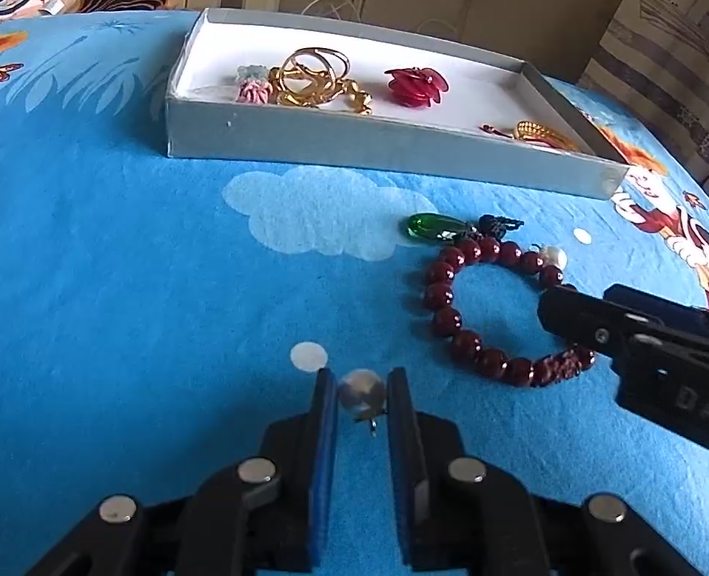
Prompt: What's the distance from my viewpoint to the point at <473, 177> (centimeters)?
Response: roughly 24.8 centimeters

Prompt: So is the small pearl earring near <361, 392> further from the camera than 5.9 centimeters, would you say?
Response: yep

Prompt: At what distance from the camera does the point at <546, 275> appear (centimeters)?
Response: roughly 19.8 centimeters

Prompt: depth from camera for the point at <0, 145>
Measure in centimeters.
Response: roughly 18.2 centimeters

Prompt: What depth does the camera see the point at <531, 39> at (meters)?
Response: roughly 0.833 meters

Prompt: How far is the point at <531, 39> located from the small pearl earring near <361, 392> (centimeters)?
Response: roughly 98.8 centimeters

